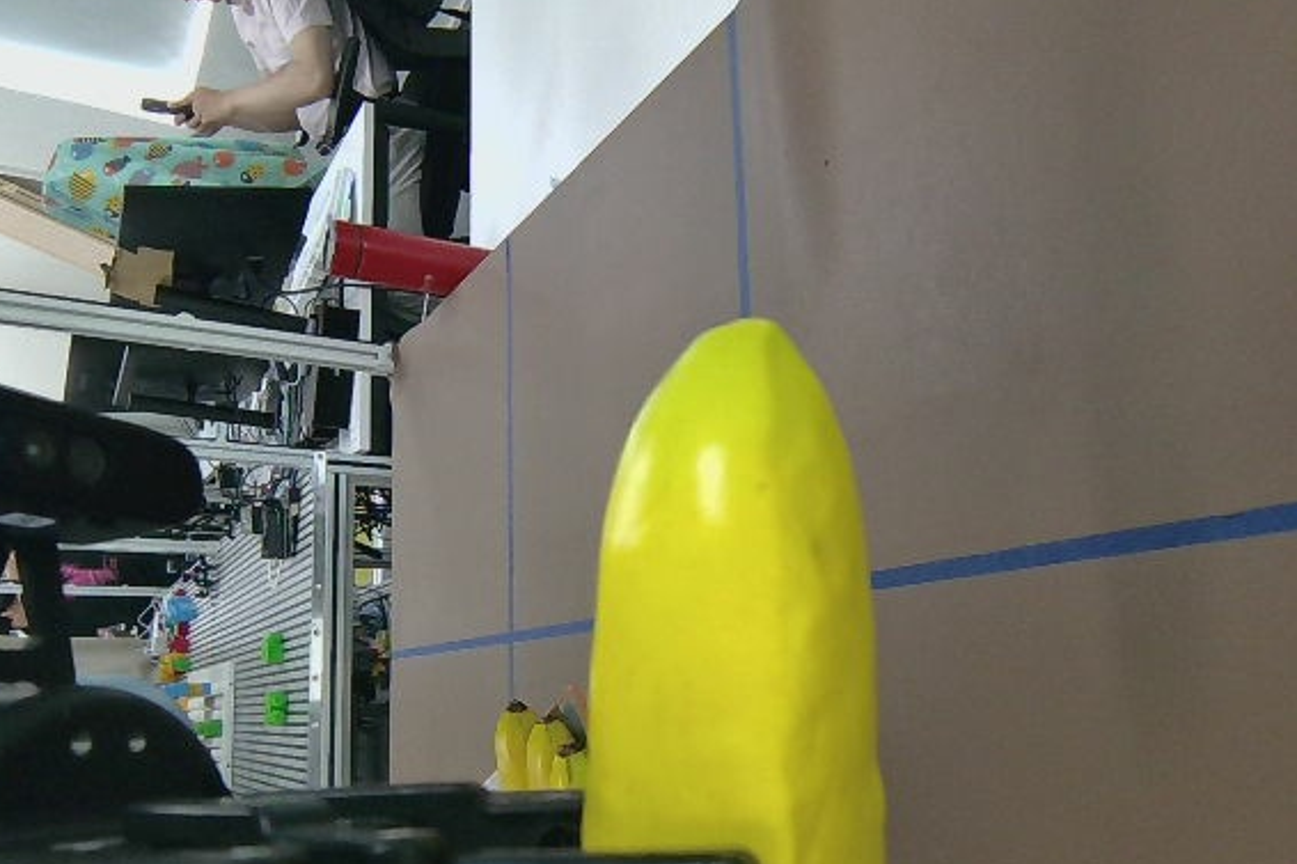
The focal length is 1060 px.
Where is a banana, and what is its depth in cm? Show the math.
Location: (734, 622)
Edges: (593, 714), (874, 696)
Size in the image = sqrt((874 - 593)**2 + (714 - 696)**2) = 282 px
Actual size ~ 3.6 cm
Distance from the camera = focal length * actual size / size in the image = 1060 * 3.6 / 282 = 13.5 cm
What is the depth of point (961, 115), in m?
0.526
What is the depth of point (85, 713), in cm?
18.1
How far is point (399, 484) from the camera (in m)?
1.334
